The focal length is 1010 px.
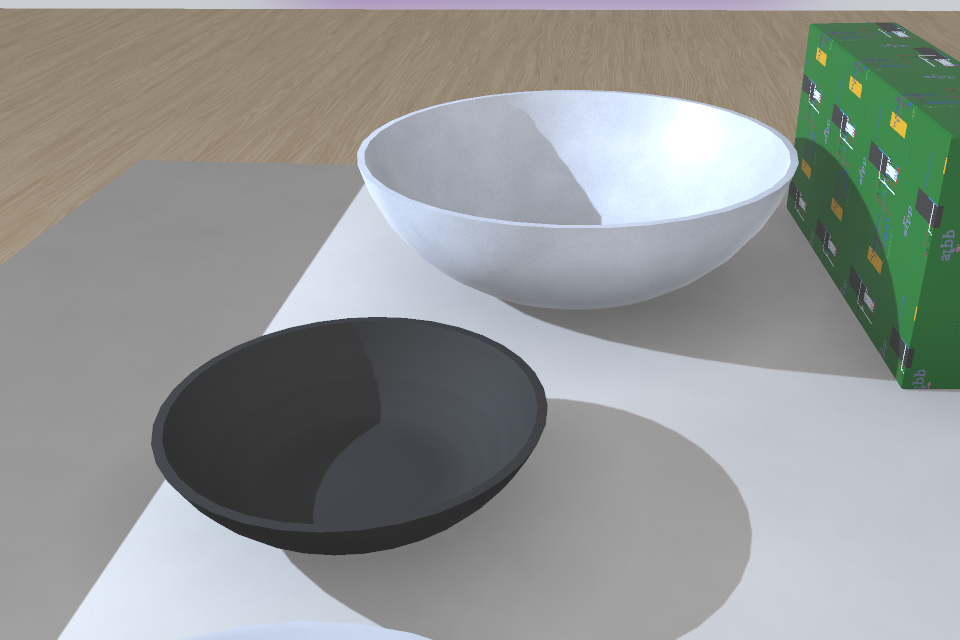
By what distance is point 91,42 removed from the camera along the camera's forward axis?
422.5cm

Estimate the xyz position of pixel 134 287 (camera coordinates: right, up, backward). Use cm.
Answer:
(-15.0, 1.4, -43.8)

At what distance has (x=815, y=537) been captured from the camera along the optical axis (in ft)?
0.928

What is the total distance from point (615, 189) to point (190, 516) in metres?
0.273

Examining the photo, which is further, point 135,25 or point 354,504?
point 135,25

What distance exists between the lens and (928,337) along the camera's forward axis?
34.1 cm

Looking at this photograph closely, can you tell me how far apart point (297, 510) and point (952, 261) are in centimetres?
22.2

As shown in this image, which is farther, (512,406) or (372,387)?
(372,387)

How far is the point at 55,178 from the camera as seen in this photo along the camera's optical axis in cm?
269.2

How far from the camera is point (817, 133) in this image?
0.450 metres

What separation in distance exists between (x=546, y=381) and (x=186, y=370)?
0.437 feet

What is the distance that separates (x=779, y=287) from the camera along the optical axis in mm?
425

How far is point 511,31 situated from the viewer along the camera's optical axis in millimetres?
4242

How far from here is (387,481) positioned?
0.995 feet

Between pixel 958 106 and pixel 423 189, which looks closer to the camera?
pixel 958 106

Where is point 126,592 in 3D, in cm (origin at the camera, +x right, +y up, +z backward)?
(-9.4, -7.3, -26.9)

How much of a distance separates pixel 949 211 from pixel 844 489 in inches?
3.77
